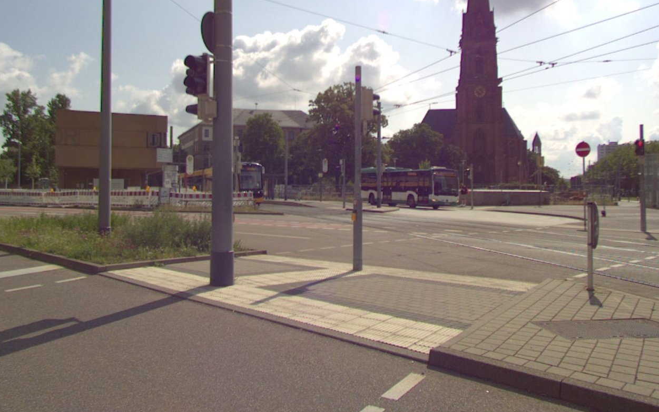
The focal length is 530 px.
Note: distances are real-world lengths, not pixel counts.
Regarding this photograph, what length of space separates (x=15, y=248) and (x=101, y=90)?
4.07 m

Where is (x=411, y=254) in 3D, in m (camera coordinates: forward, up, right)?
(12.05, -1.05, 1.84)

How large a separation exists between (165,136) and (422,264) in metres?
40.4

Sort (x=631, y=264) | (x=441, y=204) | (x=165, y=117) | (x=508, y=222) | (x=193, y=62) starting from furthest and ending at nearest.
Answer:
(x=165, y=117)
(x=441, y=204)
(x=508, y=222)
(x=631, y=264)
(x=193, y=62)

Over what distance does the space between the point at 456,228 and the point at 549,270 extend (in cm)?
1025

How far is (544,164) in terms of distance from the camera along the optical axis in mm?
48991

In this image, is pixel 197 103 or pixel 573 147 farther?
pixel 573 147

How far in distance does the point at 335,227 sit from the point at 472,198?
29.3 meters

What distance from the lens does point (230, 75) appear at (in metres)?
7.28

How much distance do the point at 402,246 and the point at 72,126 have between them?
3850 cm

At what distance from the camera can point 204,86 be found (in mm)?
7058

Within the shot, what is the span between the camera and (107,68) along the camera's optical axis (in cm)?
1237

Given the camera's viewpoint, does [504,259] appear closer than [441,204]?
Yes

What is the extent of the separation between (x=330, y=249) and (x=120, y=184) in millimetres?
37476

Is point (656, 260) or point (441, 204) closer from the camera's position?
point (656, 260)

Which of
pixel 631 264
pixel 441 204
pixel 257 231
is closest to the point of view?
pixel 631 264

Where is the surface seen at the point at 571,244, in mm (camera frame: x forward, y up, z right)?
(14241, -977, 6369)

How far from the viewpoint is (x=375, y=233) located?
57.8ft

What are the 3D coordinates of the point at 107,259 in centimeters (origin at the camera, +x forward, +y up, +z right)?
(951, -95, -405)

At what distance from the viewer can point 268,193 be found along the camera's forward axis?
58.8 meters

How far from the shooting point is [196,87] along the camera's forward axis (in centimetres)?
705

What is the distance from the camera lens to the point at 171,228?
1155 centimetres

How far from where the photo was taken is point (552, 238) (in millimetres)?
15995
